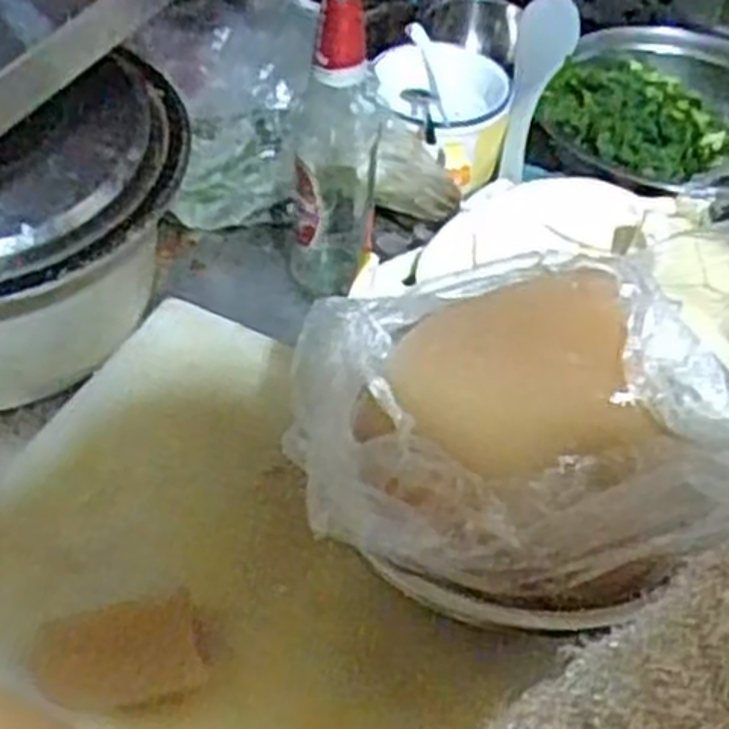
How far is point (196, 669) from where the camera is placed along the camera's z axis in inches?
23.95

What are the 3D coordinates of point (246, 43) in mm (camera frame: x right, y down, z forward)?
(-90, -244, 830)

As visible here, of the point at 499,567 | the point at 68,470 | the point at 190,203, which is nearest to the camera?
the point at 499,567

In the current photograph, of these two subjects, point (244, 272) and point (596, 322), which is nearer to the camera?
point (596, 322)

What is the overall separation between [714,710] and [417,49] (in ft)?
2.388

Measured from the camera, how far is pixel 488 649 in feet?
2.023

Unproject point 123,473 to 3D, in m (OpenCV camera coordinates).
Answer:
(-0.167, 0.076, 0.731)

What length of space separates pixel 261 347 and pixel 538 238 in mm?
246

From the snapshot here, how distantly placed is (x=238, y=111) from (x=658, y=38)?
449 mm

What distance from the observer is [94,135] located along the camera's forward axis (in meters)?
0.719

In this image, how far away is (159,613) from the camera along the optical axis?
2.094 ft

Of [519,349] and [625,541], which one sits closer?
[625,541]

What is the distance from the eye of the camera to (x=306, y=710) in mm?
596

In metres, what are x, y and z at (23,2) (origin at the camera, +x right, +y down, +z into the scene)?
(-0.187, -0.197, 0.597)

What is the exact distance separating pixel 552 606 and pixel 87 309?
0.388 meters

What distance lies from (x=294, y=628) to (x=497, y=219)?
394 millimetres

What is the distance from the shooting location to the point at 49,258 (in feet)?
2.233

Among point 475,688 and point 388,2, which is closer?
point 475,688

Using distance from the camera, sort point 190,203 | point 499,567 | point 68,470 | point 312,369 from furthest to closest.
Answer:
1. point 190,203
2. point 68,470
3. point 312,369
4. point 499,567

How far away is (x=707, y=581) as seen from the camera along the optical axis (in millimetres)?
397

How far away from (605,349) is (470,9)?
1.541 feet

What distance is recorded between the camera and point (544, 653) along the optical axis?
0.597 m

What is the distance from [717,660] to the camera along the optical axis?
0.374 metres
